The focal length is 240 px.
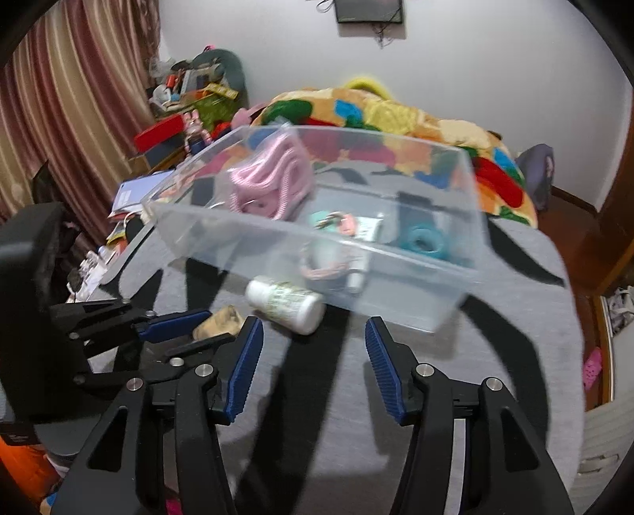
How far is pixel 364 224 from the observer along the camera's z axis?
21.0 centimetres

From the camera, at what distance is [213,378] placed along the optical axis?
0.235 ft

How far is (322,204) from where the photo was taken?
255mm

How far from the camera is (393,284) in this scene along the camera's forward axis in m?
0.129

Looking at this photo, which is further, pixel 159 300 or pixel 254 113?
pixel 254 113

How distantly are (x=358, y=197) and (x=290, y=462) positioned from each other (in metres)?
0.249

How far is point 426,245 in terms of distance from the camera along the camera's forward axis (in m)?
0.193

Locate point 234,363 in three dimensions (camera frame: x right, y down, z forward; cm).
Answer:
(-2.8, 3.7, 8.1)

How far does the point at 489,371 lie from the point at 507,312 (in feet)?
0.180

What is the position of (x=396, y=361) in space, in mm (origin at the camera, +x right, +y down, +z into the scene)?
(32, 37, 83)

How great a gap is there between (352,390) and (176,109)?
1.872 m

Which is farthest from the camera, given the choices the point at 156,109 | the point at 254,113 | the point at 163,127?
the point at 156,109

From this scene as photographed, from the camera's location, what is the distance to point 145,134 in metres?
0.856

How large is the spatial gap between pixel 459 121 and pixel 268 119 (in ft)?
2.101

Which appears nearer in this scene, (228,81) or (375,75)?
(375,75)

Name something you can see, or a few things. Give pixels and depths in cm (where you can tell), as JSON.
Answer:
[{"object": "teal roll", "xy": [421, 239], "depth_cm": 19.4}, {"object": "clear plastic bin", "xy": [396, 301]}, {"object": "colourful blanket", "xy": [396, 114], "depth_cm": 65.6}, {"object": "white pill bottle", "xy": [285, 302], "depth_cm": 15.2}, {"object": "tan block", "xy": [217, 322], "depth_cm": 16.6}]

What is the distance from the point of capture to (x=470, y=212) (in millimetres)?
133

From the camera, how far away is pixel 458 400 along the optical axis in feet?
0.205
